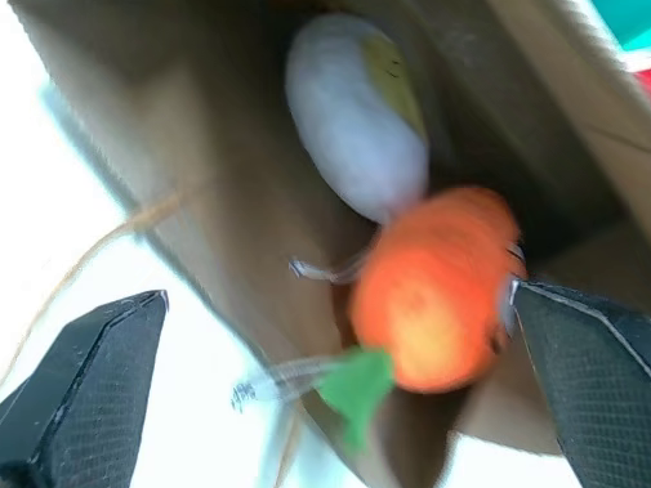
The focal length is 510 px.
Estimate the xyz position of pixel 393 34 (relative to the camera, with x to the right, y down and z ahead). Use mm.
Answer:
(26, -80, 196)

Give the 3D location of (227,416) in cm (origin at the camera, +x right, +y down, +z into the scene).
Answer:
(-3.2, 5.7, 16.4)

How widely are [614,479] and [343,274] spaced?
0.374ft

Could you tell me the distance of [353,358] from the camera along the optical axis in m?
0.157

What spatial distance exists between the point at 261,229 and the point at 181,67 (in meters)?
0.059

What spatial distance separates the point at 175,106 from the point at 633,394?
0.144 m

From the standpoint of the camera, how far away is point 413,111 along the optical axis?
196mm

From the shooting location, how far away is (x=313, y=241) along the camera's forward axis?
0.607ft

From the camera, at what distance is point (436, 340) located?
0.493 ft

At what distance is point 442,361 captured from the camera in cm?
15.1

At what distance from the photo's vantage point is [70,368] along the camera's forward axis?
0.065 metres

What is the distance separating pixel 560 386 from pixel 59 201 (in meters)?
0.146

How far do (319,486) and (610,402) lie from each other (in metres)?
0.127

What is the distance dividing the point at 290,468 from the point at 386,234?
0.086 metres

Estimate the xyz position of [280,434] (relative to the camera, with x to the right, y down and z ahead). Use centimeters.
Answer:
(-1.6, 6.6, 17.3)

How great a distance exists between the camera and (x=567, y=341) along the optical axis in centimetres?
8.6

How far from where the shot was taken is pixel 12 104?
0.156 meters

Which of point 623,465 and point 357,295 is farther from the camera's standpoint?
point 357,295

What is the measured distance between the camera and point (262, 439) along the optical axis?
0.169 metres

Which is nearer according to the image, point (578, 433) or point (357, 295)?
point (578, 433)

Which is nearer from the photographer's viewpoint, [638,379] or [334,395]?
[638,379]
